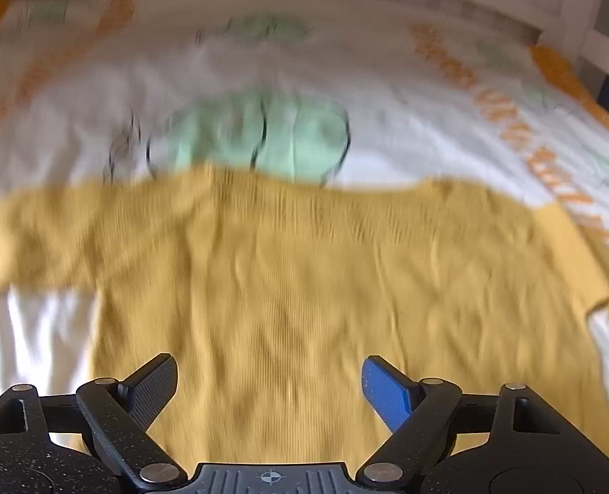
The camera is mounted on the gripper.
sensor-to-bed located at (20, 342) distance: 8 inches
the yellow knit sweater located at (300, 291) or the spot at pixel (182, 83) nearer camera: the yellow knit sweater located at (300, 291)
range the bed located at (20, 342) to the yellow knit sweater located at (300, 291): 8 inches
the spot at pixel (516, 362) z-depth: 9 inches
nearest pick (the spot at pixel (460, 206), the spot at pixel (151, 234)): the spot at pixel (151, 234)
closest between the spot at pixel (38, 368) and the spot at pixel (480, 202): the spot at pixel (38, 368)
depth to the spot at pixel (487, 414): 3 inches
